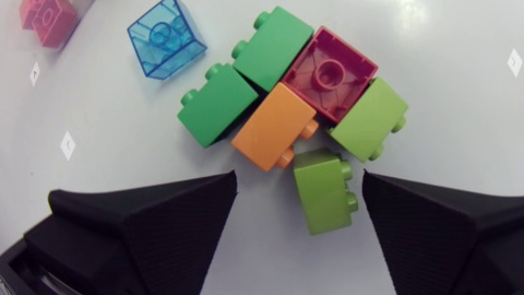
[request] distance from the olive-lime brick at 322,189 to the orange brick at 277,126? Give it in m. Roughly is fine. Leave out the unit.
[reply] 0.03
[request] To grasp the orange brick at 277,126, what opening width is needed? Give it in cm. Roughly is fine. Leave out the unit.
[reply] 2
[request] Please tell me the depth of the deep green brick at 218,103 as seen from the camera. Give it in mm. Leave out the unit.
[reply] 95
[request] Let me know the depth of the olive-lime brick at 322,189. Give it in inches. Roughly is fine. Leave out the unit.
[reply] 4
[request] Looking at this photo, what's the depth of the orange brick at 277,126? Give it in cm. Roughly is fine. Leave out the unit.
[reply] 10
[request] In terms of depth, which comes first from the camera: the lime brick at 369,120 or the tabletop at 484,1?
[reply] lime brick
